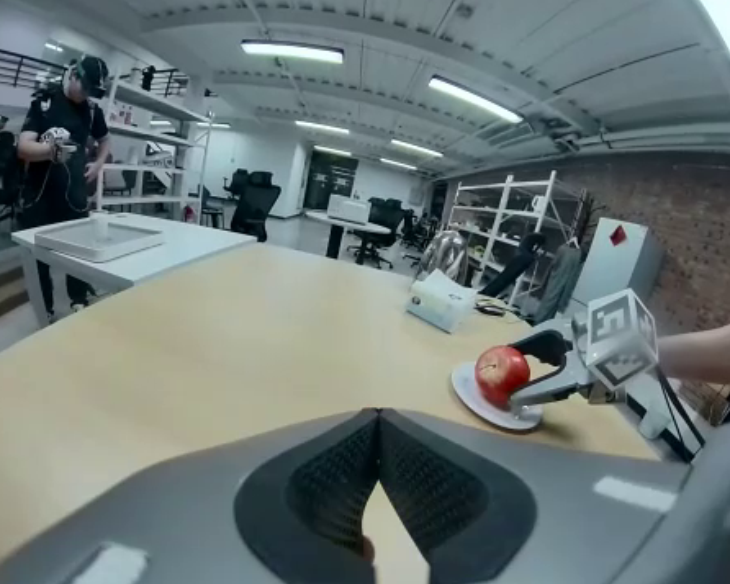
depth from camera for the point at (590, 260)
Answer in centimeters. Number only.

181.0

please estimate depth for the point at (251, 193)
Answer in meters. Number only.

2.324

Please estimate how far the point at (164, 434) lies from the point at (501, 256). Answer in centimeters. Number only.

434.1

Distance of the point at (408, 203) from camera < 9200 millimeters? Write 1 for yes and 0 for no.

1

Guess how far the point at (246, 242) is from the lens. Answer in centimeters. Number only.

85.3

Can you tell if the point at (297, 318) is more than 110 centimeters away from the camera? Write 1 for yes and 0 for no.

0

